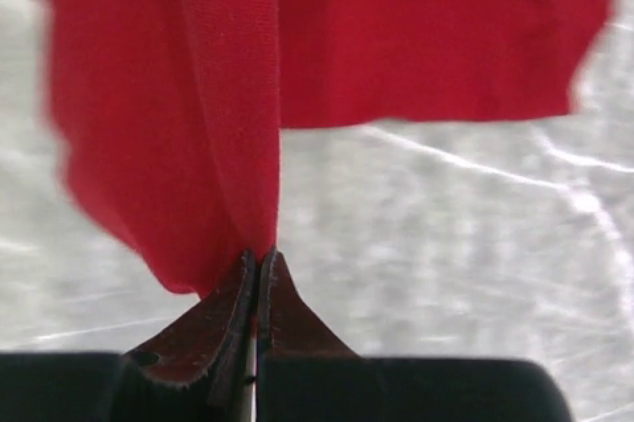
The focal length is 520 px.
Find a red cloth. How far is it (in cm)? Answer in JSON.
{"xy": [225, 15], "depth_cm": 11.8}
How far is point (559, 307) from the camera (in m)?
0.365
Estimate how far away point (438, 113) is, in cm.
28.9
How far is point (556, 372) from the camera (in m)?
0.390
